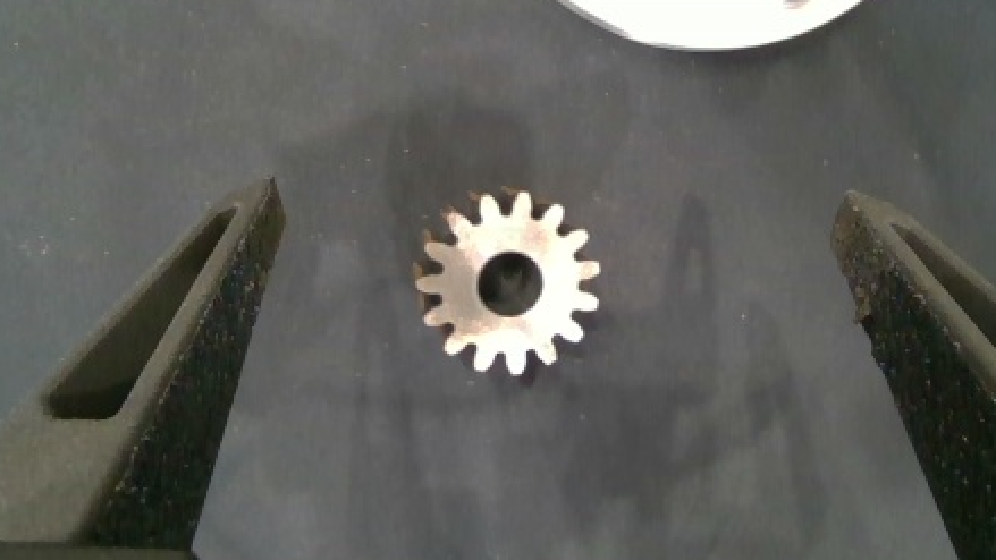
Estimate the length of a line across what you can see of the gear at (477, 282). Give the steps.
Real span ≈ 3.8 cm
Opposite edges: (418, 282), (579, 282)
Span in pixels = 579 − 418 = 161 px
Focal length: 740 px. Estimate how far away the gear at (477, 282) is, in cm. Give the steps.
Distance = focal length × real span ÷ span in pixels = 740 × 3.8 ÷ 161 = 17.5 cm
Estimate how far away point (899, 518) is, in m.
0.22
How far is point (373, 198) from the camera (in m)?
0.18
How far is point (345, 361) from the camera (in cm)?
18.9
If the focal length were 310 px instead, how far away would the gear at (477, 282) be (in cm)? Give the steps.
Distance = focal length × real span ÷ span in pixels = 310 × 3.8 ÷ 161 = 7.3 cm
